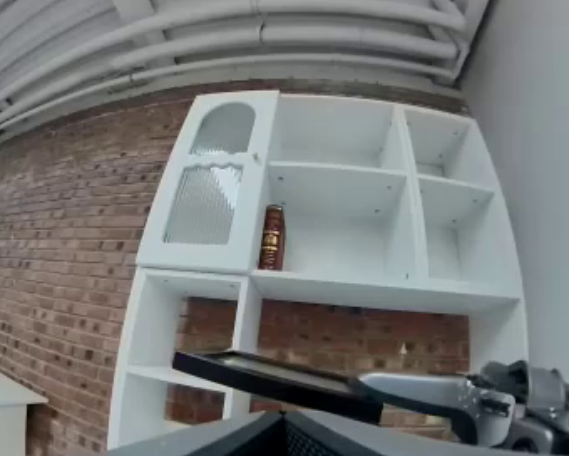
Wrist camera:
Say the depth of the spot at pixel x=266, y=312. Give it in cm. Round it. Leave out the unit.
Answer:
80
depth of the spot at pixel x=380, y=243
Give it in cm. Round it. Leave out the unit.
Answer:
83
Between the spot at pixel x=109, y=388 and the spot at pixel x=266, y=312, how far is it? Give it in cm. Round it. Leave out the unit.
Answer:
67
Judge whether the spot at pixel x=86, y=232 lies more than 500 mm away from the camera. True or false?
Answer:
True.
